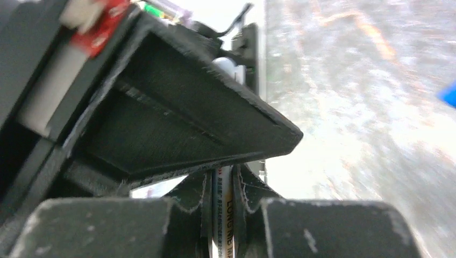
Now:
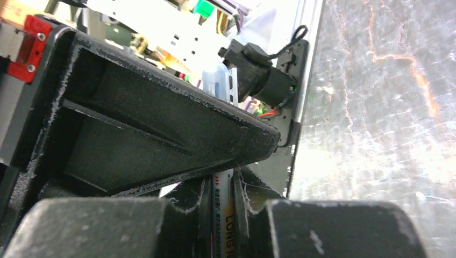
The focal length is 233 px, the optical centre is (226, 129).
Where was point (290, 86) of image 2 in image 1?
[249, 68]
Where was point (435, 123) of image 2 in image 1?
[394, 64]
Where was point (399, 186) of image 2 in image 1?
[375, 133]
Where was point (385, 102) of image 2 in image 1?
[342, 58]
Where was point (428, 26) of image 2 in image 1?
out of view
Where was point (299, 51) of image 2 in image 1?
[250, 34]
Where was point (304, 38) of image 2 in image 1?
[253, 22]
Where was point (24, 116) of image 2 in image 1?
moved
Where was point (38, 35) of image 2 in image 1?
moved
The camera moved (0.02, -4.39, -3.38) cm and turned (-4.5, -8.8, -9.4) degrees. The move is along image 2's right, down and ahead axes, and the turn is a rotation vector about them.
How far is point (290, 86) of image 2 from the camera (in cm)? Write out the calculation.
In image 1: (249, 68)
Lens distortion: small
Corrected for the turn = (249, 68) rotated by (4.5, 8.8, 9.4) degrees = (299, 54)
Shift in y = 54 − 86 = -32 px
Pixels from centre = 54 − 129 = -75 px
Depth = (focal length × move down − pixels from centre × move ahead) ÷ shift = (233 × (-4.39) − (-75) × (-3.38)) ÷ (-32) = (-1022.87 − 253.5) ÷ (-32) = -1276.37 ÷ (-32) = 39.9 cm
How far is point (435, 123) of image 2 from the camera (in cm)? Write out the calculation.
In image 1: (394, 64)
Lens distortion: small
Corrected for the turn = (394, 64) rotated by (4.5, 8.8, 9.4) degrees = (473, 70)
Shift in y = 70 − 123 = -53 px
Pixels from centre = 70 − 129 = -59 px
Depth = (focal length × move down − pixels from centre × move ahead) ÷ shift = (233 × (-4.39) − (-59) × (-3.38)) ÷ (-53) = (-1022.87 − 199.42) ÷ (-53) = -1222.29 ÷ (-53) = 23.1 cm
